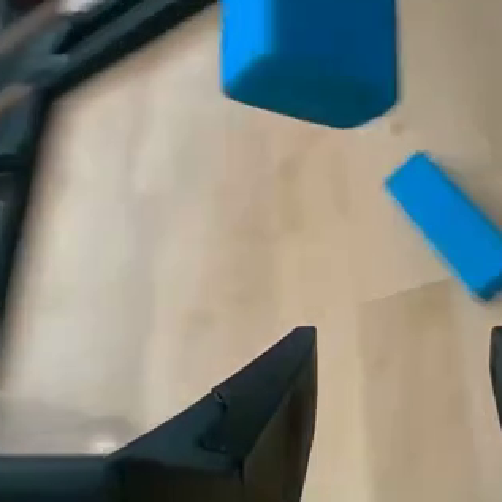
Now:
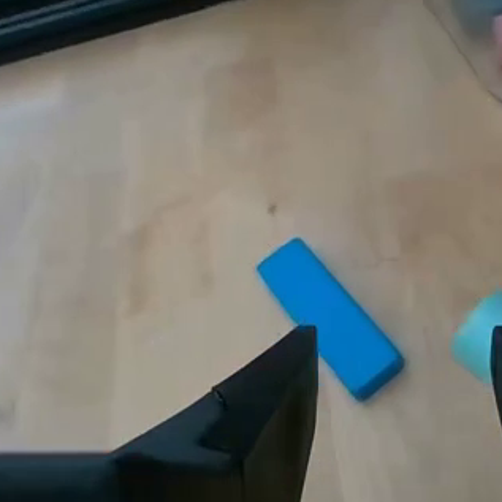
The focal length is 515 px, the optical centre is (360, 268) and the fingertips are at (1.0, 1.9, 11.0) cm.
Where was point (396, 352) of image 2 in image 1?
out of view
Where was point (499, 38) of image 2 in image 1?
out of view
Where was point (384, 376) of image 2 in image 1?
out of view
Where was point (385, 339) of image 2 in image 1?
out of view
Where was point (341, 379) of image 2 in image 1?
[465, 281]
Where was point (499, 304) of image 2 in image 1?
out of view
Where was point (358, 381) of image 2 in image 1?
[478, 284]
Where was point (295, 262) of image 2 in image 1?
[420, 176]
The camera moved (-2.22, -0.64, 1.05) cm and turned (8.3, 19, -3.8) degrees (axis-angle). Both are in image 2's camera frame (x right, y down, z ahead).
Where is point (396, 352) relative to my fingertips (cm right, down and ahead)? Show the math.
Same point in image 1: out of view, so can't triangulate
Depth by eye ≈ 20.0 cm
Right of the camera = (x - centre x) · depth / focal length = (396 - 360) · 20.0 / 515 = 1.4 cm
Down from the camera = (y - centre y) · depth / focal length = (352 - 268) · 20.0 / 515 = 3.3 cm
From the fingertips = (right, down, depth) - fingertips = (1.4, 3.3, 20.0) - (1.0, 1.9, 11.0) = (0.4, 1.4, 9.0) cm
Would the fingertips close on that exact spot? no
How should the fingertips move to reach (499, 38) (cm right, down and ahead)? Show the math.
Same point in image 1: out of view, so can't triangulate
Depth by eye ≈ 27.4 cm
Right of the camera = (x - centre x) · depth / focal length = (499 - 360) · 27.4 / 515 = 7.4 cm
Down from the camera = (y - centre y) · depth / focal length = (38 - 268) · 27.4 / 515 = -12.2 cm
From the fingertips = (right, down, depth) - fingertips = (7.4, -12.2, 27.4) - (1.0, 1.9, 11.0) = (6.4, -14.1, 16.4) cm
Would the fingertips close on that exact spot? no
